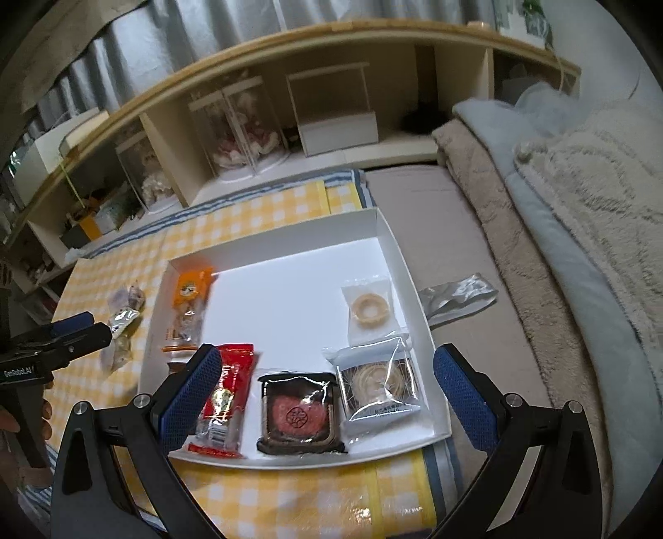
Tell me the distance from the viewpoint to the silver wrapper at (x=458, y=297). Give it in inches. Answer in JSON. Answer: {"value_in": 10.9}
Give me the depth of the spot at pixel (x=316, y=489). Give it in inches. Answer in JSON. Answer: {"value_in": 6.6}
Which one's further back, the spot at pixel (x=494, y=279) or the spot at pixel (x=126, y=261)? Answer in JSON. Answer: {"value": "spot at pixel (x=126, y=261)"}
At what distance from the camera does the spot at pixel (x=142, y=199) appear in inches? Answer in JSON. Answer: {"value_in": 20.6}
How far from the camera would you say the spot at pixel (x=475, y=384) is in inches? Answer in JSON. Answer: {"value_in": 2.9}
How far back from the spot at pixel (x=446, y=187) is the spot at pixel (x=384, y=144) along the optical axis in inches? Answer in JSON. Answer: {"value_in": 3.8}
